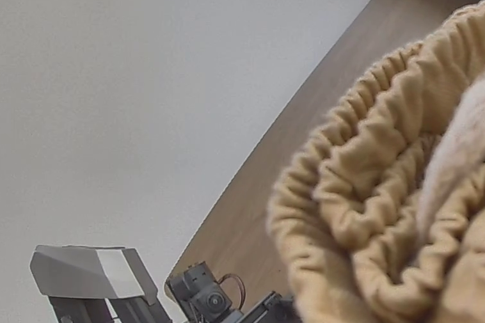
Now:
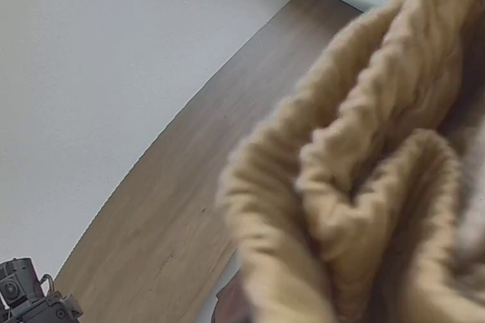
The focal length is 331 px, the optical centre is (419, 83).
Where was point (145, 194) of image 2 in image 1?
[269, 177]
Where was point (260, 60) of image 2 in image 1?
[369, 38]
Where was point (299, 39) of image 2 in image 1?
[404, 17]
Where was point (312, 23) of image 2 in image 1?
[414, 0]
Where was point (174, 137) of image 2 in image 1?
[293, 118]
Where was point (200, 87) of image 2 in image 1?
[312, 67]
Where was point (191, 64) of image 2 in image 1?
[299, 45]
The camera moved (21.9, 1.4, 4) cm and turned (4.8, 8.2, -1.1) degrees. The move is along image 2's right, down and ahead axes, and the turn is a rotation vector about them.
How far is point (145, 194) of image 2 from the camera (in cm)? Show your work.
Match in image 1: (269, 177)
Lens distortion: too large to triangulate
Depth ≈ 74.2 cm
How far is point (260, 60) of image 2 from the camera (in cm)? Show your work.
Match in image 1: (369, 38)
Lens distortion: too large to triangulate
Depth ≈ 110.1 cm
